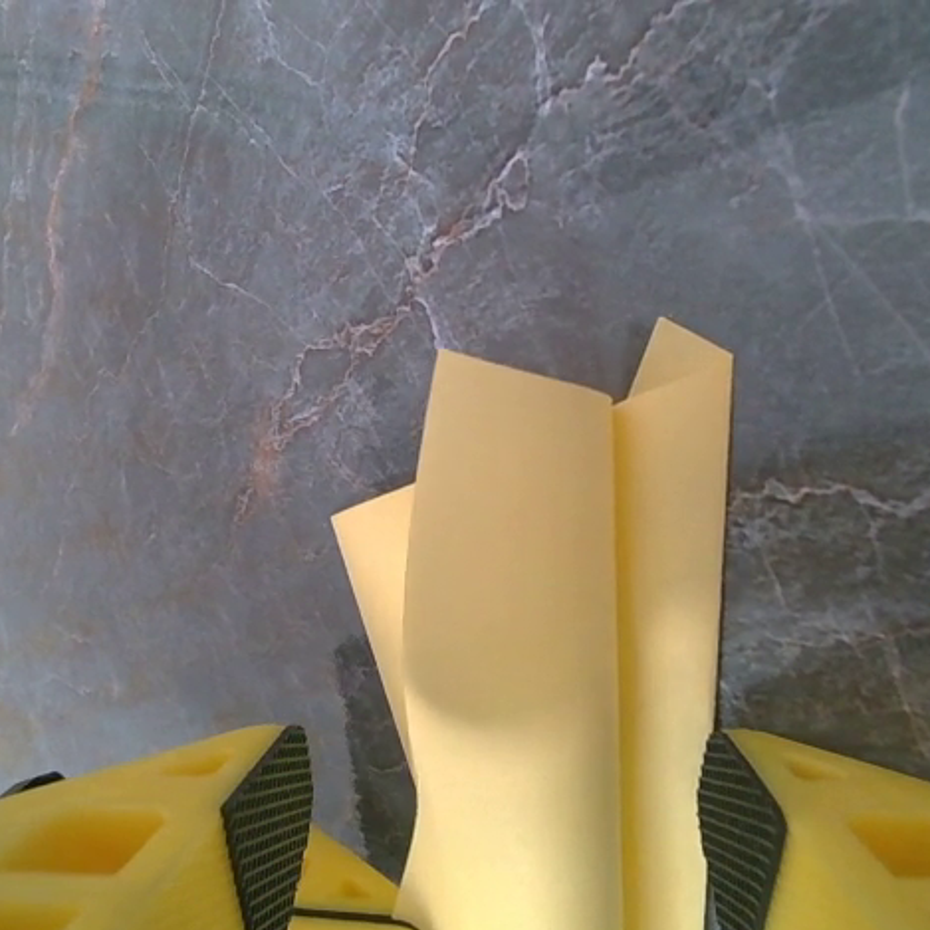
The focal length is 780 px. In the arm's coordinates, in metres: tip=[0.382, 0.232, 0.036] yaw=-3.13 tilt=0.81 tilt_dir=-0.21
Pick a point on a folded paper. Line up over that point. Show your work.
Folded paper: pixel (536, 653)
Spot straight below the gripper: (525, 749)
Error right in the image ≈ 0.000 m
Error up in the image ≈ 0.013 m
Image right, in the arm's axes = (cos(yaw), sin(yaw)) = (cos(-3.13), sin(-3.13)) = (-1.000, -0.012)
Image up, in the arm's axes = (-sin(yaw), cos(yaw)) = (0.012, -1.000)
Move = error right × image right + error up × image up = 0.000 × (-1.000, -0.012) + 0.013 × (0.012, -1.000) = (0.000, -0.013) m
Goal = tip + move = (0.382, 0.232) + (0.000, -0.013) = (0.382, 0.219) m
Distance to move = √(0.000² + (-0.013)²) = 0.013 m
Lined up already (within 0.02 m)? 0.013 < 0.02, so yes
